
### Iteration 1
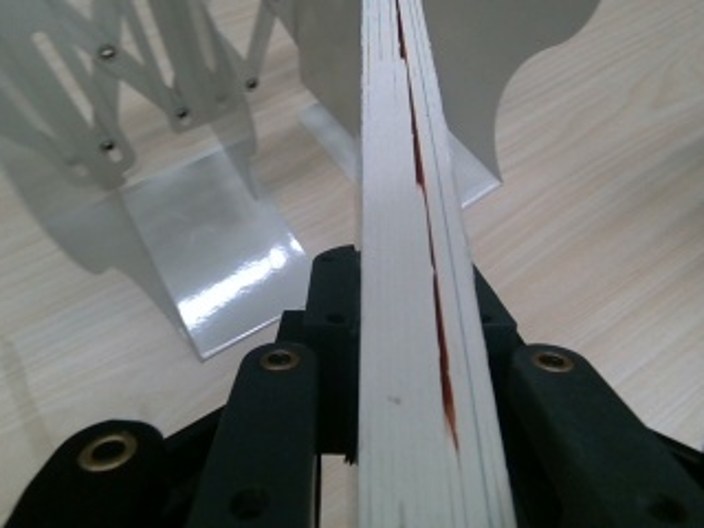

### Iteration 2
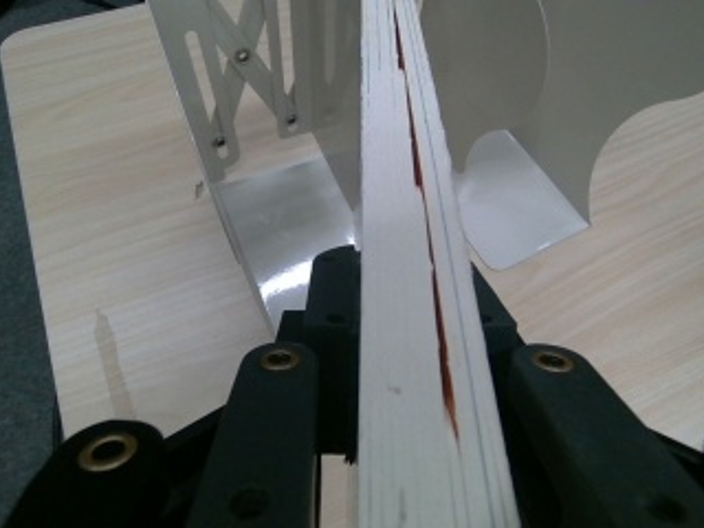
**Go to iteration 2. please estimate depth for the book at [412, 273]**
around 8.0 cm

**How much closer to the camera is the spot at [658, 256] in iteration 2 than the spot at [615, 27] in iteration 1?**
8.6 cm

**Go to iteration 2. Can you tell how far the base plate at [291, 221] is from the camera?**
around 32.3 cm

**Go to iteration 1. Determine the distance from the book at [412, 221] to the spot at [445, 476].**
around 4.4 cm

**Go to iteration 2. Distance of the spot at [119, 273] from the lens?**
around 30.0 cm

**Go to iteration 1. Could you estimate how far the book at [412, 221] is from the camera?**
around 8.7 cm

